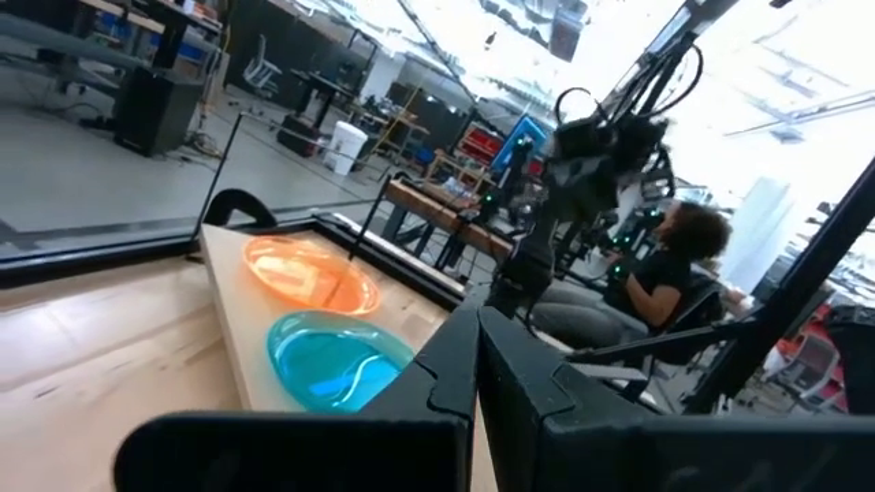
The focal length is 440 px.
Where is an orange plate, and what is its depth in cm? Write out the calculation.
Location: (315, 278)
Endpoints: (247, 245), (374, 308)
Size in the image = sqrt((374 - 247)^2 + (308 - 245)^2) = 142 px
Real size: about 16.3 cm
Depth = focal length * real size / size in the image = 440 * 16.3 / 142 = 50.5 cm
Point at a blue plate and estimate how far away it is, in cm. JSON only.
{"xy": [338, 360], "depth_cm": 38.9}
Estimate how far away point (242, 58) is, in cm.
481.6
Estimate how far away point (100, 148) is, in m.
2.860
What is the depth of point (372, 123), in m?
4.898
